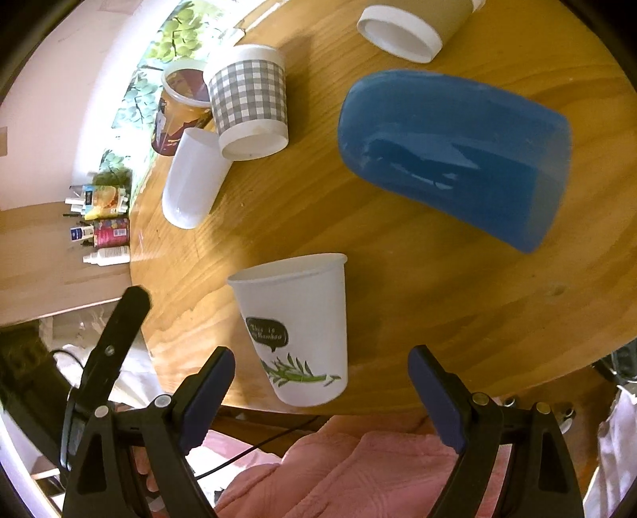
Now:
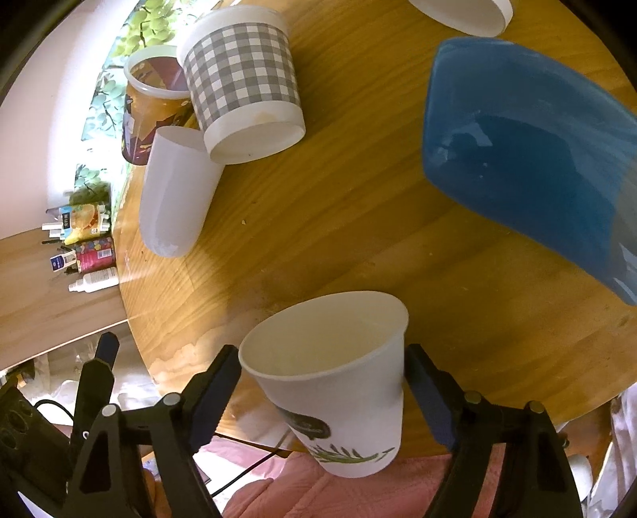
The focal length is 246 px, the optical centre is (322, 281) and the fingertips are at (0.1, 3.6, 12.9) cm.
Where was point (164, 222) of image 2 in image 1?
[184, 199]
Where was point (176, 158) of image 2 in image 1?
[197, 153]
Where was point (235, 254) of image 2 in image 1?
[234, 229]
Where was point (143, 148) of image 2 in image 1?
[170, 142]
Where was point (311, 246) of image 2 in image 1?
[287, 222]
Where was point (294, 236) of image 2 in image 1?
[276, 214]
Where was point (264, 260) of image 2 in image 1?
[253, 233]
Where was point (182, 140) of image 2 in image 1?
[202, 140]
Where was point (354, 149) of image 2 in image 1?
[321, 153]
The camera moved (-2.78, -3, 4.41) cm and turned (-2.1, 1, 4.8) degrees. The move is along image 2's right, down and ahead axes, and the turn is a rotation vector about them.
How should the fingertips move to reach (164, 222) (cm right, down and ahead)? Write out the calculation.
Match in image 1: (184, 199)
Lens distortion: too large to triangulate
Depth by eye ≈ 14.2 cm
Right of the camera ≈ -11.0 cm
Down from the camera ≈ -4.1 cm
From the fingertips = (right, down, depth) - fingertips = (-11.0, -4.1, 14.2) - (0.1, 3.6, 12.9) = (-11.1, -7.7, 1.3) cm
Between the fingers? no
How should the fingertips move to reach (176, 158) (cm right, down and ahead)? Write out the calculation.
Match in image 1: (197, 153)
Lens distortion: too large to triangulate
Depth by eye ≈ 11.4 cm
Right of the camera ≈ -8.7 cm
Down from the camera ≈ -7.3 cm
From the fingertips = (right, down, depth) - fingertips = (-8.7, -7.3, 11.4) - (0.1, 3.6, 12.9) = (-8.8, -10.9, -1.5) cm
Between the fingers? no
